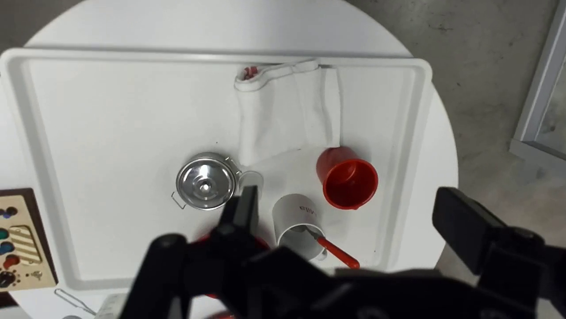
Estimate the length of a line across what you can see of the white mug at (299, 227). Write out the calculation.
Actual span ≈ 7.7 cm
Edge pixels: (275, 231), (319, 225)
Apparent span = √((319 − 275)² + (231 − 225)²) = 44 px
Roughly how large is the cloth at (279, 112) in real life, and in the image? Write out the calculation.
Actual span ≈ 16.8 cm
Edge pixels: (241, 117), (340, 105)
Apparent span = √((340 − 241)² + (117 − 105)²) = 100 px
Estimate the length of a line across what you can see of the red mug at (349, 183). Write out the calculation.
Actual span ≈ 11.1 cm
Edge pixels: (318, 159), (370, 199)
Apparent span = √((370 − 318)² + (199 − 159)²) = 66 px
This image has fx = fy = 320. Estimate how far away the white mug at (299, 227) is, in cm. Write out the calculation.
Depth = focal length × actual span / apparent span = 320 × 7.7 / 44 = 56.0 cm
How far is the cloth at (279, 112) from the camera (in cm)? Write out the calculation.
Depth = focal length × actual span / apparent span = 320 × 16.8 / 100 = 53.8 cm
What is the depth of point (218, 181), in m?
0.541
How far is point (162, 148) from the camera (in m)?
0.549
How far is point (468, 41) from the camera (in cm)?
137.4
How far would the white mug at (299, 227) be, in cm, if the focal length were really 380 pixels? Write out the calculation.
Depth = focal length × actual span / apparent span = 380 × 7.7 / 44 = 66.5 cm
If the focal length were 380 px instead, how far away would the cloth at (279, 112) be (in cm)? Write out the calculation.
Depth = focal length × actual span / apparent span = 380 × 16.8 / 100 = 63.8 cm
